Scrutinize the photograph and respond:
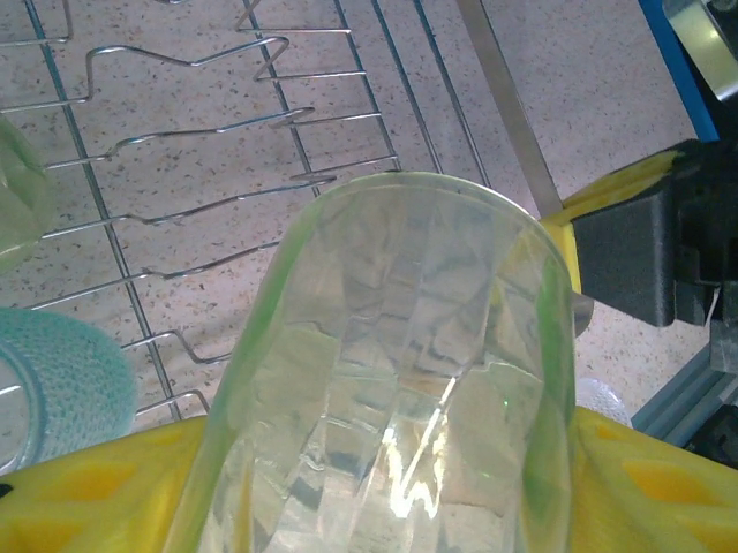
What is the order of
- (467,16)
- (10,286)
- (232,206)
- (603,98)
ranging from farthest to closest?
(603,98)
(467,16)
(232,206)
(10,286)

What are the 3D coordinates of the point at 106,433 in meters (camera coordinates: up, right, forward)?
(-0.076, -0.126, 0.213)

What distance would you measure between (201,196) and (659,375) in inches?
16.04

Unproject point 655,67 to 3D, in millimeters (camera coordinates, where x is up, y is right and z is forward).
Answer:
(231, 317, 491)

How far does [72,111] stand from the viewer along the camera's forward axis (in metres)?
0.237

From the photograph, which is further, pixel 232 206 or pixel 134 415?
pixel 232 206

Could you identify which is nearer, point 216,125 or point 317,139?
point 216,125

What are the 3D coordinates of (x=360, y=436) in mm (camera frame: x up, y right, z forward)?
(-29, -2, 81)

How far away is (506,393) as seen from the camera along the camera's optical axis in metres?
0.087

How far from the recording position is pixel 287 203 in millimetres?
280

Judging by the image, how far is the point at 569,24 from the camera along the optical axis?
437 mm

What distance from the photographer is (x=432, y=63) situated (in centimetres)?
35.3

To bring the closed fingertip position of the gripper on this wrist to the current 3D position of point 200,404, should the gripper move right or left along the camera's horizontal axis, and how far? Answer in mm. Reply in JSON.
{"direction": "left", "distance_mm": 91}

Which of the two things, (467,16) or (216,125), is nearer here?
(216,125)

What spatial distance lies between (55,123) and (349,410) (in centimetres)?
24.3

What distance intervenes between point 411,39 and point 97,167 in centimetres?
24.4

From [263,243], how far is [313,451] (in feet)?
0.666

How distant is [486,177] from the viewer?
352 mm

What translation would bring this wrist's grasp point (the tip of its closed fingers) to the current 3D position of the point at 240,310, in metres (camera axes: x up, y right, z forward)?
(0.014, -0.075, 0.163)

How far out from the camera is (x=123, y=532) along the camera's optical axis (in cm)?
6.0

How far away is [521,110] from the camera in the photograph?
385mm

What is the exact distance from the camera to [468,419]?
3.30 inches

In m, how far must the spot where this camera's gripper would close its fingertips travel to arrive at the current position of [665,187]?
0.140

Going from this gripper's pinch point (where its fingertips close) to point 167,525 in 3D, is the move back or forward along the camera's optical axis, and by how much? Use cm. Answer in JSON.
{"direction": "back", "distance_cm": 2.2}

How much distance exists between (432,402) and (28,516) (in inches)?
2.49

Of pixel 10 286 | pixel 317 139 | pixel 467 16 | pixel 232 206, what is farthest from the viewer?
pixel 467 16

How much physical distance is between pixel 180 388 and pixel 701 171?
25.0cm
